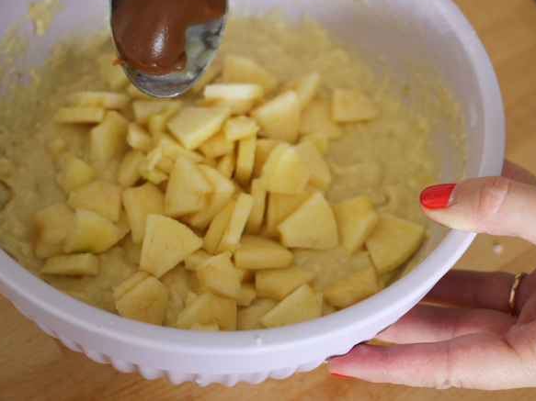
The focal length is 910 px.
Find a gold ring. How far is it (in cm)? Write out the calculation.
Location: (514, 293)
Edges: (510, 315), (521, 272)
Span in pixels = √((521 − 510)² + (315 − 272)²) = 44 px
Actual span ≈ 1.7 cm
Distance = focal length × actual span / span in pixels = 910 × 1.7 / 44 = 35.2 cm
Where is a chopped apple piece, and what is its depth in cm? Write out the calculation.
Location: (165, 244)
Edges: (142, 269), (184, 225)
Span in pixels = √((184 − 142)² + (269 − 225)²) = 61 px
Actual span ≈ 2.2 cm
Distance = focal length × actual span / span in pixels = 910 × 2.2 / 61 = 32.8 cm
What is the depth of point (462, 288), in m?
0.361
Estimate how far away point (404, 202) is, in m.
0.373
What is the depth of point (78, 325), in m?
0.273
